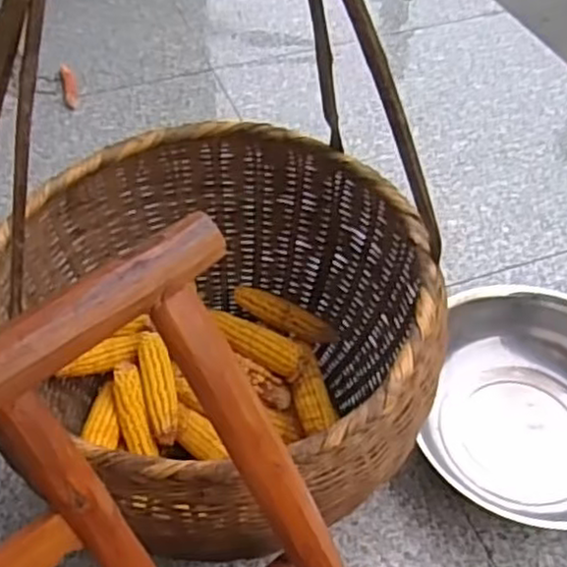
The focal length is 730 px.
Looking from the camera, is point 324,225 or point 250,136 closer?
point 250,136

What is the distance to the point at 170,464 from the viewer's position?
0.63 m

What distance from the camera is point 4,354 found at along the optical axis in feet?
1.30

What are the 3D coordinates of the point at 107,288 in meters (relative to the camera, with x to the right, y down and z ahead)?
(-0.104, 0.003, 0.428)

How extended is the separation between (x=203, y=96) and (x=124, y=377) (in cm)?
89.1

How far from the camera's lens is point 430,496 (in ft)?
3.31

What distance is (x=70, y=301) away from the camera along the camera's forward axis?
418mm

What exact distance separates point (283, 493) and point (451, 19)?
5.401 feet

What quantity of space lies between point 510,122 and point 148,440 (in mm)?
1096

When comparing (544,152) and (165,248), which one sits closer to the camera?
(165,248)

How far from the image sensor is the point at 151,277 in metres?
0.44

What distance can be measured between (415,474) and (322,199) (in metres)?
0.41

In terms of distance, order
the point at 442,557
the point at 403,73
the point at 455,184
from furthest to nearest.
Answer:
the point at 403,73 > the point at 455,184 > the point at 442,557

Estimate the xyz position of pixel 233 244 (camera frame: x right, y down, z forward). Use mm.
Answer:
(-77, -60, 1123)

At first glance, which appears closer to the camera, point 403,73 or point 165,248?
point 165,248

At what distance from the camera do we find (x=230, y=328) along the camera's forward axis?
1.05 meters

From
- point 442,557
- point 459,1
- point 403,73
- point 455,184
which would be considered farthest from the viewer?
point 459,1

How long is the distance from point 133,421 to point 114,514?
508mm

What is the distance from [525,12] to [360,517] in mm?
1828

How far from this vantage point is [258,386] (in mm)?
1014

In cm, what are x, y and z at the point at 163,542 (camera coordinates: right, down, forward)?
(-11.3, 24.5, 67.5)

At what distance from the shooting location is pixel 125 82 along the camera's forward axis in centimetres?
172.4

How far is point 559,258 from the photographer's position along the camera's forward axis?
1.32 meters
